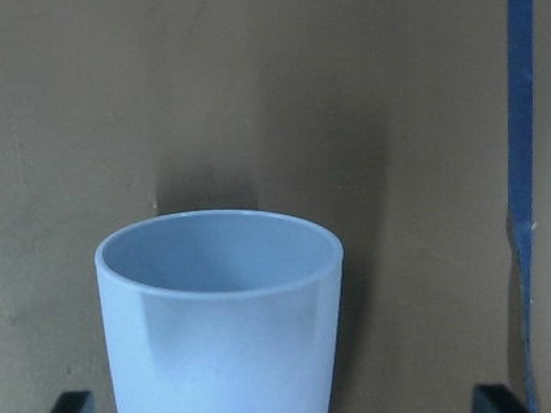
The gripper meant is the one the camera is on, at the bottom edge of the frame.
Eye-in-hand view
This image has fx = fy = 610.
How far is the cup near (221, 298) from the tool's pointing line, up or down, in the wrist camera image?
up 25 mm
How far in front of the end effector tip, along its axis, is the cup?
approximately 7 mm
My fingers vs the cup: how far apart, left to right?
left 15 mm
